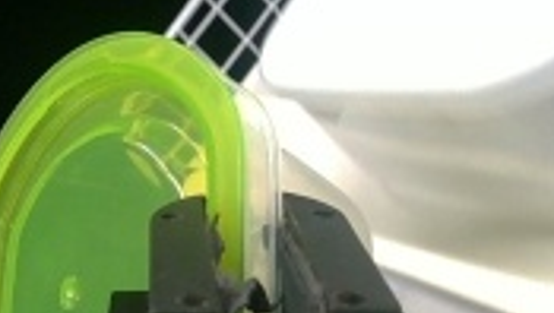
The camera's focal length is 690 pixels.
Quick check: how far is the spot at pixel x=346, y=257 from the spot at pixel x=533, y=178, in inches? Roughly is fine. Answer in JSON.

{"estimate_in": 4}

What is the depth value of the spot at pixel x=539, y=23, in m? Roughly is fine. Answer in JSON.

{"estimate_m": 0.16}

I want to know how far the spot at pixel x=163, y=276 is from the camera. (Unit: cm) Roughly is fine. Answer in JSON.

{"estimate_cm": 9}

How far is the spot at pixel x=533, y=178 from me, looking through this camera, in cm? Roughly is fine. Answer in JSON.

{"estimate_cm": 18}

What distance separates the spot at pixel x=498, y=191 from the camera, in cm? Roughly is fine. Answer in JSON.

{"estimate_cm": 20}

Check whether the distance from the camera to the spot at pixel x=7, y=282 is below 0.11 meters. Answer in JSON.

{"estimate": false}

